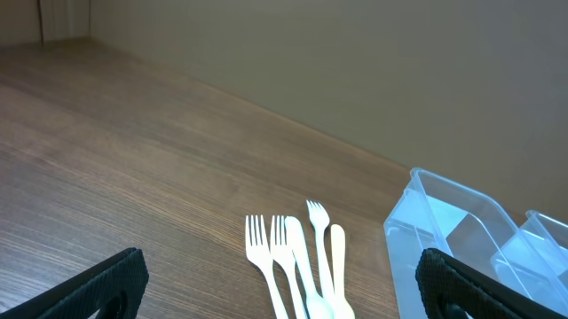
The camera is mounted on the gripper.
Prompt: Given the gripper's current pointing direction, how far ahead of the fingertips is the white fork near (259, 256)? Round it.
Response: 16 cm

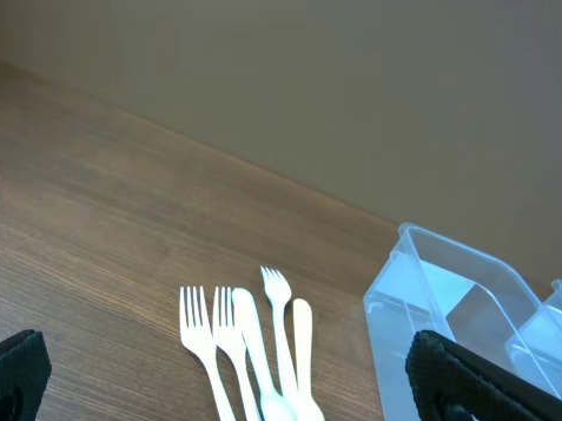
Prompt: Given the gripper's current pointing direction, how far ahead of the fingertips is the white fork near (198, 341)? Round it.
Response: 16 cm

